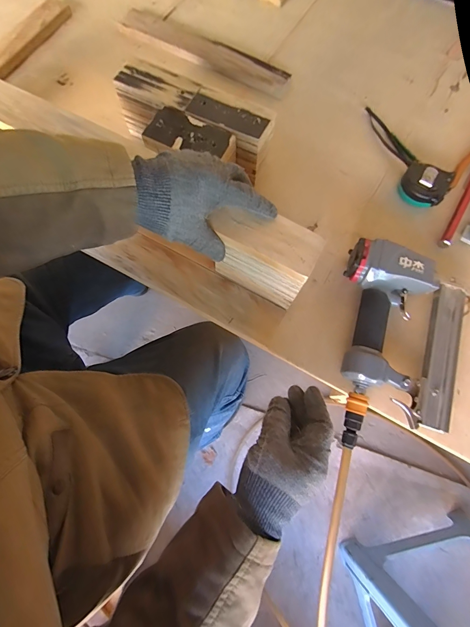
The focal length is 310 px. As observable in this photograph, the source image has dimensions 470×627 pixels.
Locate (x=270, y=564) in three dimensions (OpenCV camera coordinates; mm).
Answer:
(32, 232, 287)

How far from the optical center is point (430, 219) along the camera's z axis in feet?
1.599

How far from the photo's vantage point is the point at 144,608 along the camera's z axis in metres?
0.288

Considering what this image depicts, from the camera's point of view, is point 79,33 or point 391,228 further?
point 79,33

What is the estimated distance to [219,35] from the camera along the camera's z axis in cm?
60.4

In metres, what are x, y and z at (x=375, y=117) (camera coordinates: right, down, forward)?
(0.249, -0.347, 0.549)

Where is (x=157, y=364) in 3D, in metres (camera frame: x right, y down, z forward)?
(-0.128, 0.084, 0.513)

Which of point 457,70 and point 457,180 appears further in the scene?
point 457,70

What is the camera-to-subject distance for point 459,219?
0.481 m

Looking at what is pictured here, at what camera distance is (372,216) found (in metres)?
0.501

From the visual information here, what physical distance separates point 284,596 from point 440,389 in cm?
84.0

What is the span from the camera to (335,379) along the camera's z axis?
43.2 centimetres

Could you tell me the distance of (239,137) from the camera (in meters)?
0.432

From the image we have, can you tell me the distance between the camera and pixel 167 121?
0.434m

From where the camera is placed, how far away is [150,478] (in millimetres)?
407

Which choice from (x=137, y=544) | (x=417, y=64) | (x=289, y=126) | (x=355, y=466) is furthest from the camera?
(x=355, y=466)

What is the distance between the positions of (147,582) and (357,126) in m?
0.711

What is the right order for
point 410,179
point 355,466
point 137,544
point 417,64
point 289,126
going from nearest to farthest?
point 137,544, point 410,179, point 289,126, point 417,64, point 355,466

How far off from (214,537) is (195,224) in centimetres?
30.4

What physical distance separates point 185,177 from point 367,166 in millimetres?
377

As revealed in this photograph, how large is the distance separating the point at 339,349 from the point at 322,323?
0.043 meters

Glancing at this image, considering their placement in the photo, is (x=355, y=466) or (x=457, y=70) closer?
(x=457, y=70)

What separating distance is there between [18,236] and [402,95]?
66.7cm
